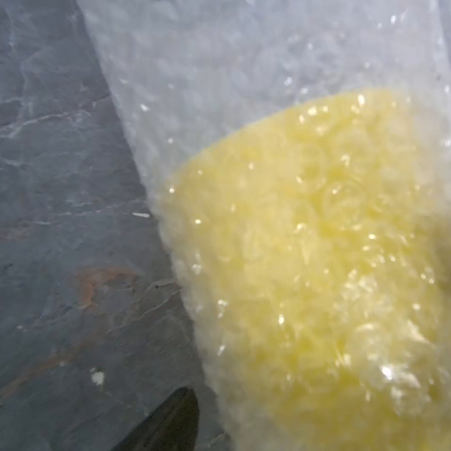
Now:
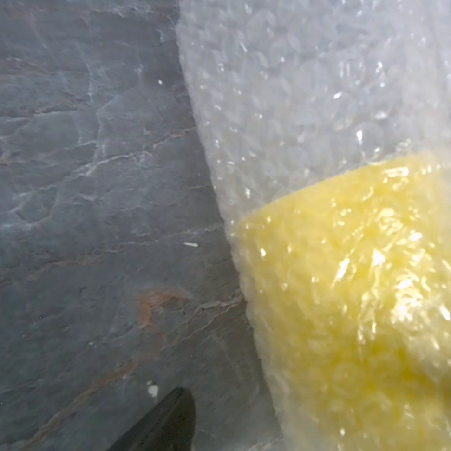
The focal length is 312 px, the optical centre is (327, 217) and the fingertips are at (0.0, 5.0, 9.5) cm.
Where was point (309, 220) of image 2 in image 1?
[252, 167]
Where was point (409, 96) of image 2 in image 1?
[374, 10]
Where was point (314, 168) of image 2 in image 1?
[254, 106]
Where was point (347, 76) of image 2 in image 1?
out of view
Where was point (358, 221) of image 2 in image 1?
[314, 164]
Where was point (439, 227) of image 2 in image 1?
[416, 172]
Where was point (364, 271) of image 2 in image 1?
[325, 228]
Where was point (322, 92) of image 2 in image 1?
[264, 10]
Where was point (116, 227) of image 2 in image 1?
[48, 196]
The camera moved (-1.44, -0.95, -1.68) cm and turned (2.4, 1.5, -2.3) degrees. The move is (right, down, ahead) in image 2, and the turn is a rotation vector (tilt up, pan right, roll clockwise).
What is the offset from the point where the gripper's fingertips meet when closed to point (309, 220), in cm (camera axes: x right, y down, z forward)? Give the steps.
Same point in image 1: (252, 167)
Lens distortion: small
Without the rotation = (252, 167) rotated by (-2.4, -1.5, 2.3) degrees = (246, 177)
Disparity in x = 246 - 309 = -63 px
Pixels from centre = 246 - 327 = -81 px
Depth = (focal length · move right - pixels from centre · move ahead) / disparity = (312 · (-1.44) - (-81) · (-1.68)) / (-63) = (-449.28 - 136.08) / (-63) = -585.36 / (-63) = 9.3 cm
Right of the camera = (x - centre x) · depth / focal length = (309 - 327) · 9.3 / 312 = -0.5 cm
Down from the camera = (y - centre y) · depth / focal length = (220 - 217) · 9.3 / 312 = 0.1 cm
From the fingertips = (right, down, depth) - fingertips = (-0.5, 0.1, 9.3) - (0.0, 5.0, 9.5) = (-0.5, -4.9, -0.2) cm
Between the fingers? no
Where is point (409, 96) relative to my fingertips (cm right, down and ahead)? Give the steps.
Same point in image 1: (374, 10)
Lens distortion: small
Without the rotation = (374, 10) rotated by (-2.4, -1.5, 2.3) degrees = (372, 31)
Disparity in y = 31 - 96 = -65 px
Pixels from centre = 31 - 217 = -186 px
Depth = (focal length · move down - pixels from centre · move ahead) / disparity = (312 · (-0.95) - (-186) · (-1.68)) / (-65) = (-296.4 - 312.48) / (-65) = -608.88 / (-65) = 9.4 cm
Right of the camera ≈ 2.5 cm
Down from the camera ≈ -3.4 cm
From the fingertips = (right, down, depth) - fingertips = (2.5, -3.4, 9.4) - (0.0, 5.0, 9.5) = (2.5, -8.4, -0.1) cm
Between the fingers? no
